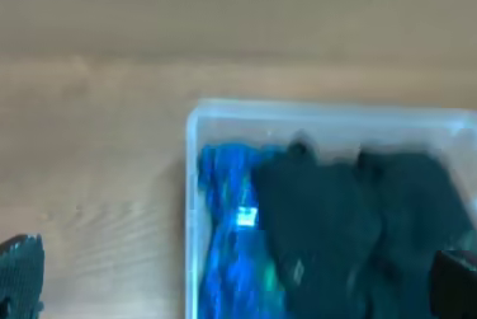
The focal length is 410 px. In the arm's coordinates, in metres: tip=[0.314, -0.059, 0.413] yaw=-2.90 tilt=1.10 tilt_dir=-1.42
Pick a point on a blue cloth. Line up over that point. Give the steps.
Blue cloth: pixel (242, 312)
Where the gripper would land: below the picture
Offset right in the picture: about 0.060 m
Offset up in the picture: about 0.051 m
Picture right, in the arm's axes = (cos(yaw), sin(yaw)) = (cos(-2.90), sin(-2.90)) = (-0.971, -0.239)
Picture up, in the arm's axes = (-sin(yaw), cos(yaw)) = (0.239, -0.971)
Move = offset right * picture right + offset up * picture up = 0.060 * (-0.971, -0.239) + 0.051 * (0.239, -0.971) = (-0.046, -0.064) m
Goal = tip + move = (0.314, -0.059) + (-0.046, -0.064) = (0.268, -0.123) m
Length of the move = sqrt((-0.046)^2 + (-0.064)^2) = 0.079 m
Lined up before the move (within 0.02 m)? 0.079 >= 0.02, so no
